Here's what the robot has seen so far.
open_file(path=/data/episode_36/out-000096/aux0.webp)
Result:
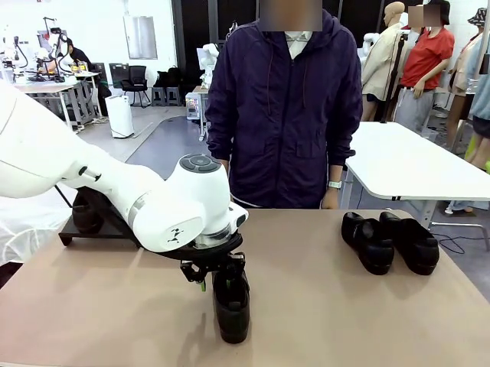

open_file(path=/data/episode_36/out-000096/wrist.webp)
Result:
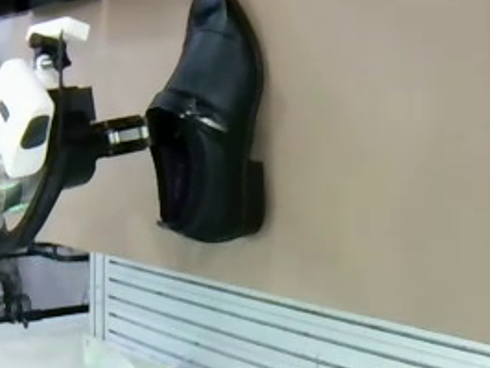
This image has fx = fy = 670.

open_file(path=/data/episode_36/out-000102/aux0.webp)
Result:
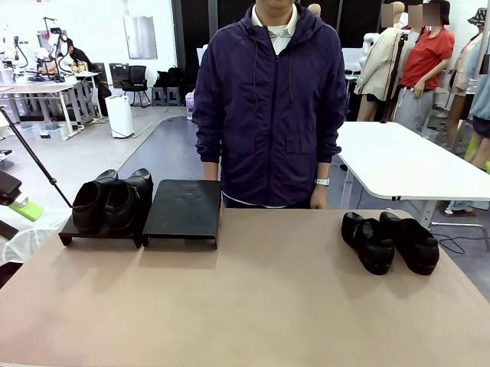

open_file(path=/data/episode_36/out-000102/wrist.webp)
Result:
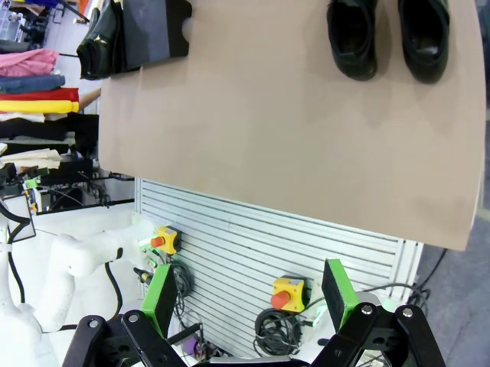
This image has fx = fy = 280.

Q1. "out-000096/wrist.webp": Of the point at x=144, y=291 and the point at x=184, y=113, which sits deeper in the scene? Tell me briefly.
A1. The point at x=144, y=291.

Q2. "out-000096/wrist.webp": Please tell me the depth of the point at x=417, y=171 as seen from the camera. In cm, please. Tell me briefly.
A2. That's 54.8cm.

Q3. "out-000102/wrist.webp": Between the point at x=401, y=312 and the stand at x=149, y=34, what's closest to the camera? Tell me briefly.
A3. The nearer one is the point at x=401, y=312.

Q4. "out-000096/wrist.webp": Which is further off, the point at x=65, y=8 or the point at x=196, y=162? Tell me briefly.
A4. I think the point at x=65, y=8.

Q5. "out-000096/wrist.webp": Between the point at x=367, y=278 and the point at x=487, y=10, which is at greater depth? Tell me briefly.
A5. The point at x=367, y=278 lies farther out.

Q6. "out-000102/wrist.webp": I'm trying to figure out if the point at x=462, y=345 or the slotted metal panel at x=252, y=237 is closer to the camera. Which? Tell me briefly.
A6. Going with the slotted metal panel at x=252, y=237.

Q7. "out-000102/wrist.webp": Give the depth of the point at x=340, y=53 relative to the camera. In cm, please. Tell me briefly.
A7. I'd estimate 35.7cm.

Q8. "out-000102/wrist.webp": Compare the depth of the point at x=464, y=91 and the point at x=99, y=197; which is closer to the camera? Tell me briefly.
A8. the point at x=464, y=91

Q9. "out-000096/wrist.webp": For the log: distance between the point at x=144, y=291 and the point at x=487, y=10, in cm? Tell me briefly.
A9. About 73.1cm.

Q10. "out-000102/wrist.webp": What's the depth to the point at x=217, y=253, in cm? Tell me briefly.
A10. Maybe 87.3cm.

